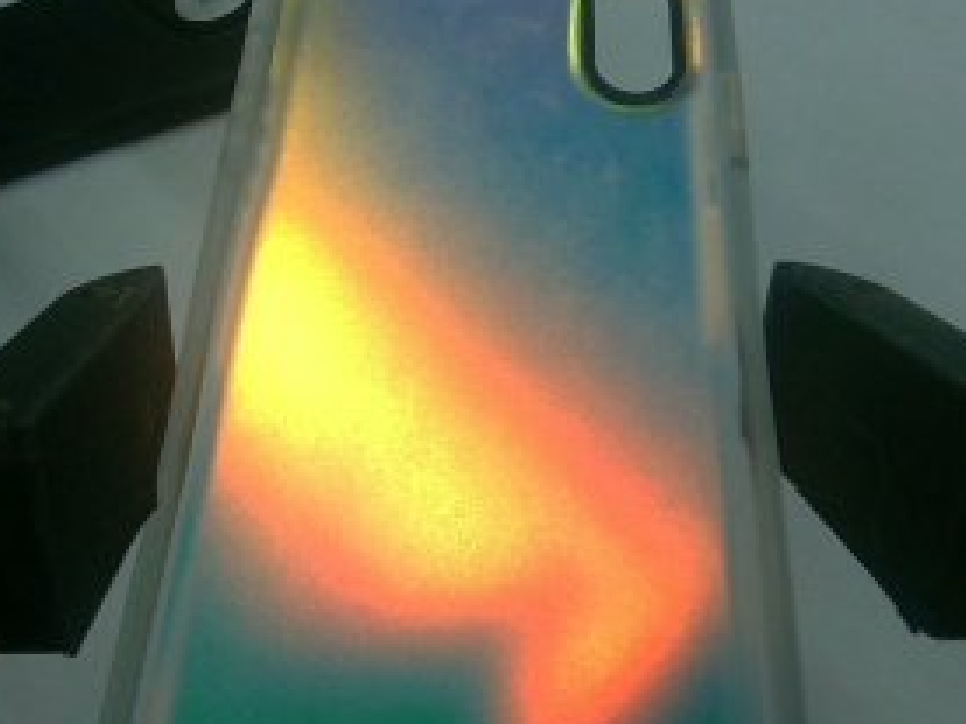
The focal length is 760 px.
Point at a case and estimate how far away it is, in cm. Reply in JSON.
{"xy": [477, 396], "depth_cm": 8.7}
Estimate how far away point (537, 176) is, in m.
0.097
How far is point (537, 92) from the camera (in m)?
0.103
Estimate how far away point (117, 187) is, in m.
0.234
